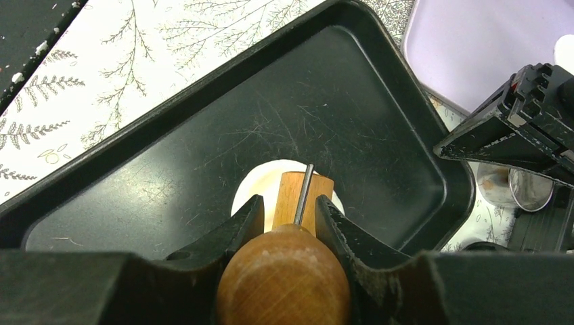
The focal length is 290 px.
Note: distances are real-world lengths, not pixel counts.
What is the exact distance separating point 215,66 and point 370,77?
0.476 ft

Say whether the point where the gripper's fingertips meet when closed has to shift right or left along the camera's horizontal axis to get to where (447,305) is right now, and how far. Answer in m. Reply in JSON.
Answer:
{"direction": "right", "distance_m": 0.017}

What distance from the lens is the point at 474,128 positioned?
236 mm

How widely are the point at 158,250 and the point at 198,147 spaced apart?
82 millimetres

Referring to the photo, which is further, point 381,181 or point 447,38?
point 447,38

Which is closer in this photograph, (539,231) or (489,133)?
(489,133)

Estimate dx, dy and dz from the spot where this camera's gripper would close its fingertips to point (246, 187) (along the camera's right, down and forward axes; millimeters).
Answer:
(-34, -1, 88)

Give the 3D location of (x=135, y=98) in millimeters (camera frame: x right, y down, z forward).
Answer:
(-115, -50, 217)

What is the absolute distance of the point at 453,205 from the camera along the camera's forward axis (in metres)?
0.29

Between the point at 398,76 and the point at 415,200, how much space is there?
0.12m

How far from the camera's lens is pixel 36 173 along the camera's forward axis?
0.20 metres

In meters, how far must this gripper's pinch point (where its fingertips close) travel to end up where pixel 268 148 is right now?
0.10

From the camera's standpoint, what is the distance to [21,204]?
17.6 centimetres

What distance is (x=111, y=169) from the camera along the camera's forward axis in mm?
208

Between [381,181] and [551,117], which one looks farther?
[381,181]

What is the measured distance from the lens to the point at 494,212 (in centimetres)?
32.7

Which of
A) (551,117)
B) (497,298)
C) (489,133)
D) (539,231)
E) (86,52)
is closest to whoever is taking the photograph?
(497,298)

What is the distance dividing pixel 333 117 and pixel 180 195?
0.15 metres

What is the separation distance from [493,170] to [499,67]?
12.1 centimetres

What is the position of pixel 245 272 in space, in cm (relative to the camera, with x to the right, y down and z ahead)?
(-1.1, 2.7, 7.3)

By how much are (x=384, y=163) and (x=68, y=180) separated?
0.25m

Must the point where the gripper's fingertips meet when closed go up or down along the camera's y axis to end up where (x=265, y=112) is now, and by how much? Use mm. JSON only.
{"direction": "up", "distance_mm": 63}

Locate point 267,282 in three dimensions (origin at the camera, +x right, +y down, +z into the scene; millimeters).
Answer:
(-5, 29, 72)

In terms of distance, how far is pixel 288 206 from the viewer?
0.698 feet

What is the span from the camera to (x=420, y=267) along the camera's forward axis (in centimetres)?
3.4

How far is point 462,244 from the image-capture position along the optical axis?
1.016 ft

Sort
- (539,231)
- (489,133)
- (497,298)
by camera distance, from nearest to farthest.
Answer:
1. (497,298)
2. (489,133)
3. (539,231)
